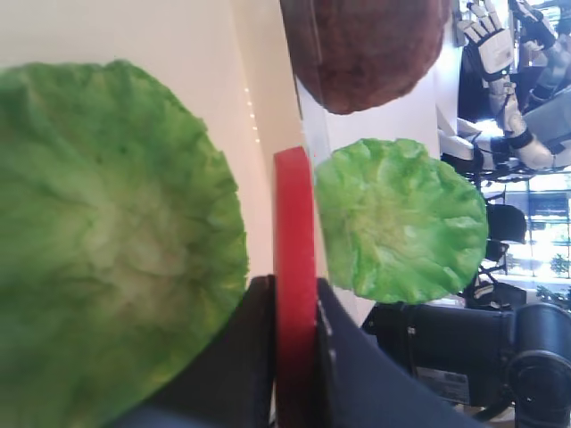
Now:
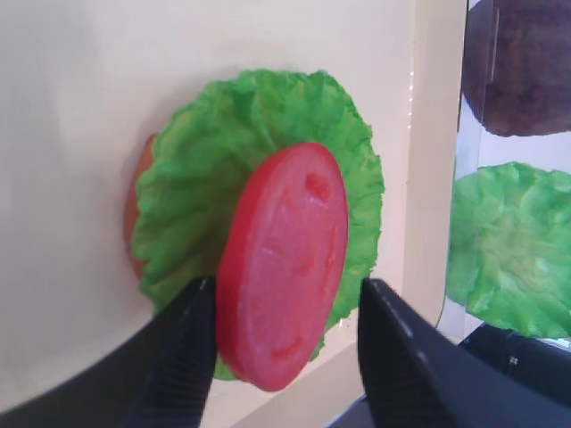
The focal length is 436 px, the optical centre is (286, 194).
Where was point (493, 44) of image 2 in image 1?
[314, 25]
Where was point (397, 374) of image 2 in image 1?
on the gripper
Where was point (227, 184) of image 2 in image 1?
[17, 215]
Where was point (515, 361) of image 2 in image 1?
[412, 331]
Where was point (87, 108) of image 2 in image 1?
out of view
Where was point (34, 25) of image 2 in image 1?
out of view
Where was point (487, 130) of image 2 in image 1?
[330, 112]
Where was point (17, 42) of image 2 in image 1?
out of view
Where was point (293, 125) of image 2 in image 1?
[102, 128]
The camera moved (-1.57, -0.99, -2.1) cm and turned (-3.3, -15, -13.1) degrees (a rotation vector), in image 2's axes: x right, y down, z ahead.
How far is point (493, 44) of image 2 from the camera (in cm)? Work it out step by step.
Match in image 1: (314, 25)
Lens distortion: small
With the camera's turn undone = (314, 25) rotated by (3.3, 15, 13.1) degrees = (480, 9)
Parallax in y = 9 - 44 = -35 px
Pixels from centre = 9 - 194 = -185 px
Depth = (focal length * move down - pixels from centre * move ahead) / parallax = (436 * (-0.99) - (-185) * (-2.1)) / (-35) = (-431.64 - 388.5) / (-35) = -820.14 / (-35) = 23.4 cm
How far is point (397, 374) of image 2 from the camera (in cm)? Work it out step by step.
Match in image 1: it moves with the camera, so can't triangulate
Estimated depth ≈ 8.8 cm
